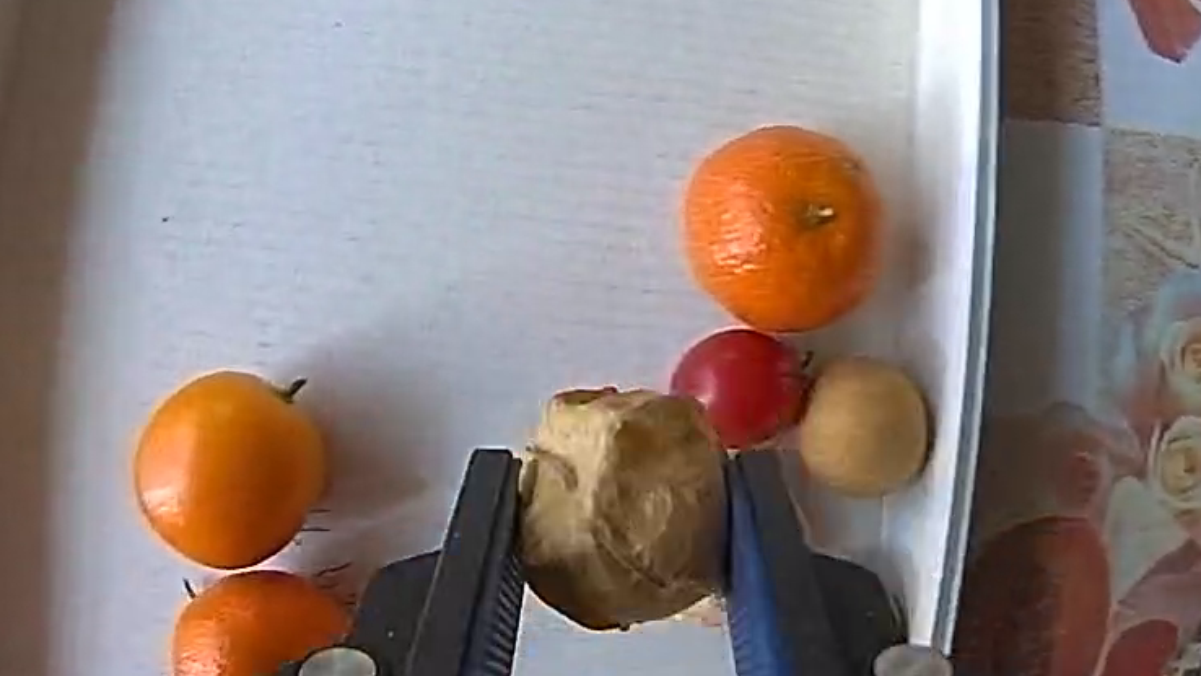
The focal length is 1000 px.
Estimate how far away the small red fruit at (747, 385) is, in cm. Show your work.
Actual span: about 2.2 cm
Edges: (703, 339), (788, 427)
Apparent span = sqrt((788 - 703)^2 + (427 - 339)^2) = 122 px
Distance = focal length * actual span / apparent span = 1000 * 2.2 / 122 = 18.0 cm
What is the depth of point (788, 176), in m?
0.171
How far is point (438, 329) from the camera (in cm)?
19.2
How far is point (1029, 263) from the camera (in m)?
0.205
